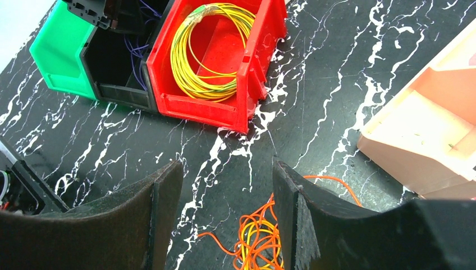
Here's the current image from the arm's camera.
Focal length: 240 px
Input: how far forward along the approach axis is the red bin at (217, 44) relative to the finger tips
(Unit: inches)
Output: 9.4 in.
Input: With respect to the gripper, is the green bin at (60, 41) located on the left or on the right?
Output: Left.
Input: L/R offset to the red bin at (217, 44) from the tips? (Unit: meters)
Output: Left by 0.019 m.
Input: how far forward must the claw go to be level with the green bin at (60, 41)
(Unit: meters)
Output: 0.289 m.
